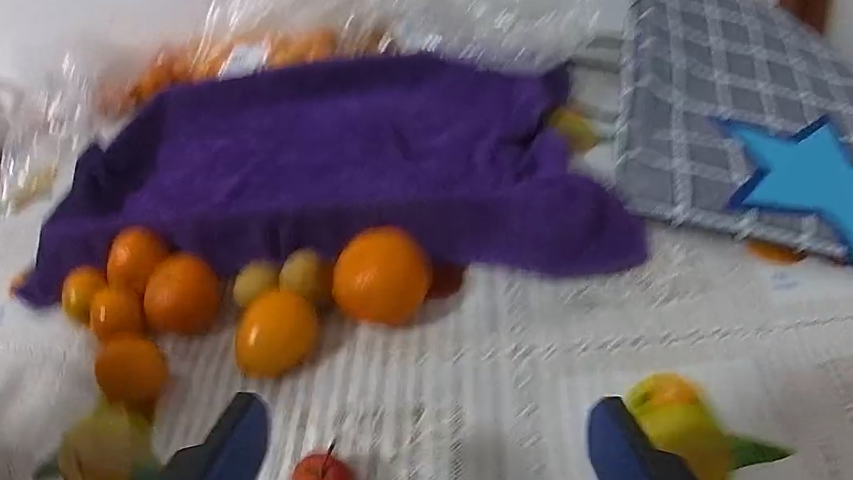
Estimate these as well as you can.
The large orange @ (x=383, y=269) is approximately 4.3cm in width.
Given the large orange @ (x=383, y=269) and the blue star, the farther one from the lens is the blue star.
